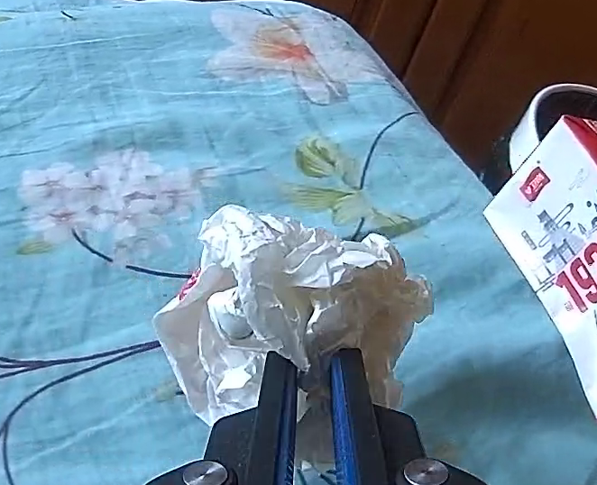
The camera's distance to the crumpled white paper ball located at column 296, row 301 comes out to 11.7 cm.
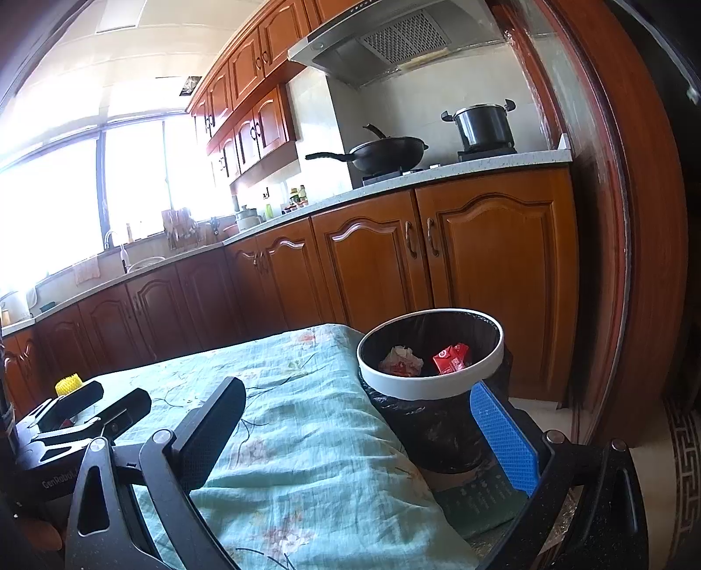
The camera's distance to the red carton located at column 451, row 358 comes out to 33.6 cm.
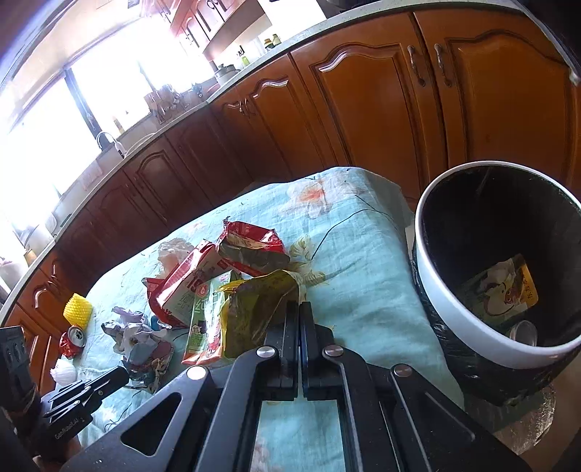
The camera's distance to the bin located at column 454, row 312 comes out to 10.1 cm.
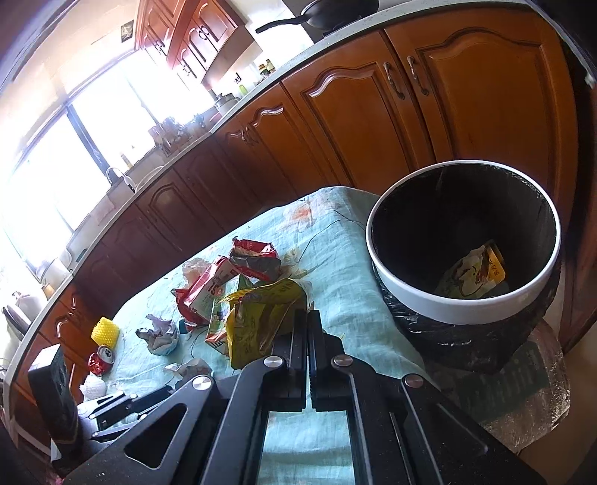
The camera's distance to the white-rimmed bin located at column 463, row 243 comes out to 26.5 cm.
